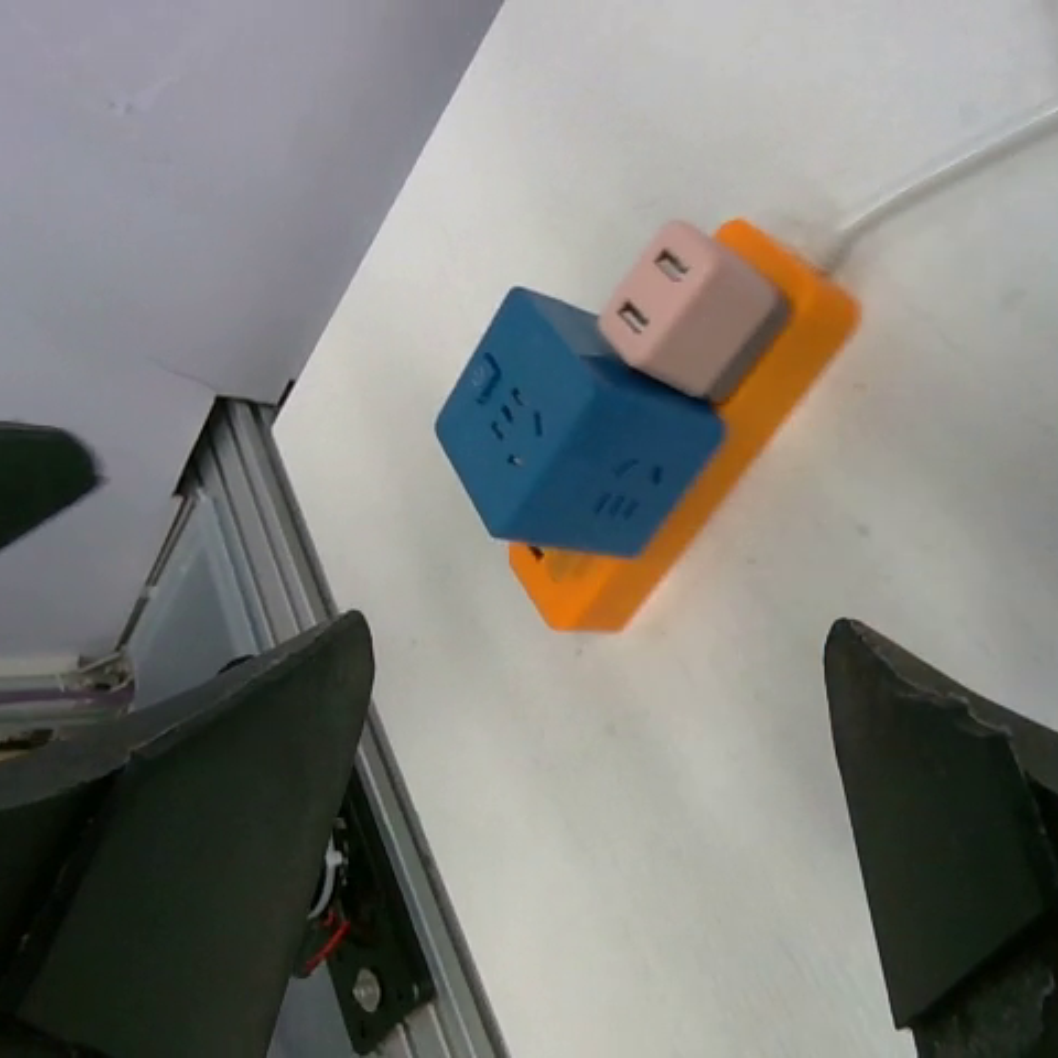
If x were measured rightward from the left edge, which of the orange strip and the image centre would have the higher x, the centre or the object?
the object
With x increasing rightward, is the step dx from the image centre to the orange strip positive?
yes
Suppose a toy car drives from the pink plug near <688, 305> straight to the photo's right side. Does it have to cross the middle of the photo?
no
